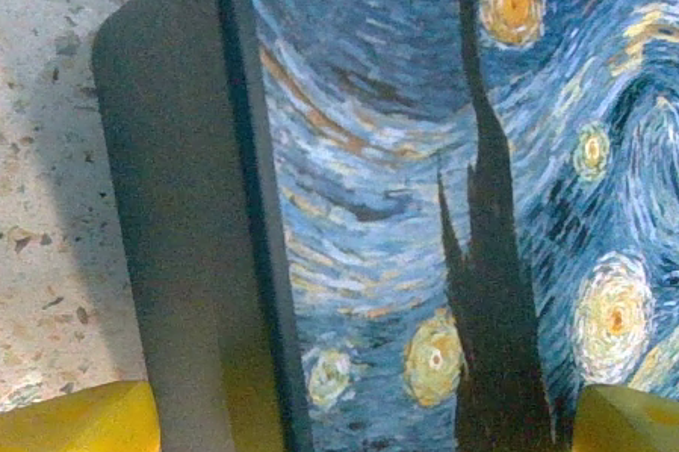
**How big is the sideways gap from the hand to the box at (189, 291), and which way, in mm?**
left: 25 mm

